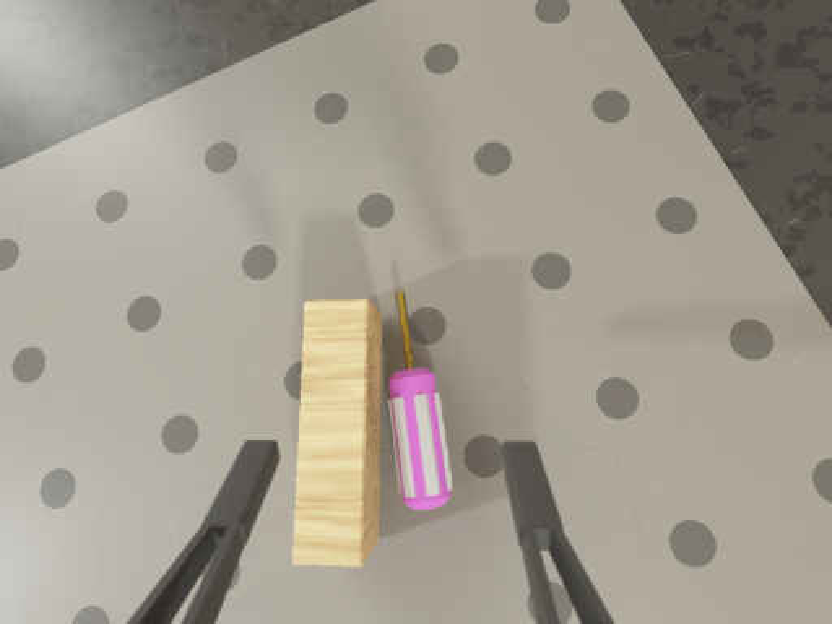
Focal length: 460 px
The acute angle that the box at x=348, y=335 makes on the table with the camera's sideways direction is 90 degrees.
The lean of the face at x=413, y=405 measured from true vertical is 83 degrees.
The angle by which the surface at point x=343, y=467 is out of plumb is 90 degrees.
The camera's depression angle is 78 degrees.
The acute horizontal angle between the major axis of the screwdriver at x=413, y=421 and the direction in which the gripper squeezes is 82 degrees.
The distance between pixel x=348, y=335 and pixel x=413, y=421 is 3.9 cm.
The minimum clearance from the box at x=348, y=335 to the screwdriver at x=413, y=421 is 0.5 cm.
